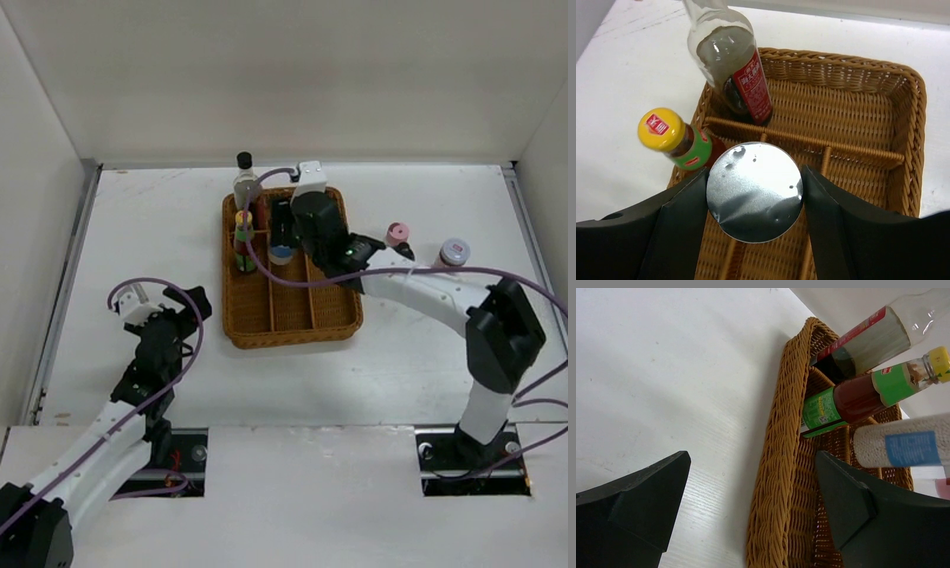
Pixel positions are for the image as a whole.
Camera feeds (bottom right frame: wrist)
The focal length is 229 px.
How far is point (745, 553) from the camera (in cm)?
23.7
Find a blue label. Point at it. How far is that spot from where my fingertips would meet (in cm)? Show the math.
Where the fingertips would meet: pixel (751, 456), depth: about 14.9 cm
Blue label: pixel (912, 448), depth: about 26.4 cm
Forward = object depth - fingertip depth = 26.4 - 14.9 = 11.5 cm
Right of the fingertips: about 18.5 cm
Down from the fingertips: about 0.4 cm
Straight-line distance = sqrt(forward^2 + right^2 + down^2) = sqrt(11.5^2 + 18.5^2 + 0.4^2) = 21.8 cm
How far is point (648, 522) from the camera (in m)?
0.095
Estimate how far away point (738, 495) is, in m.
0.254
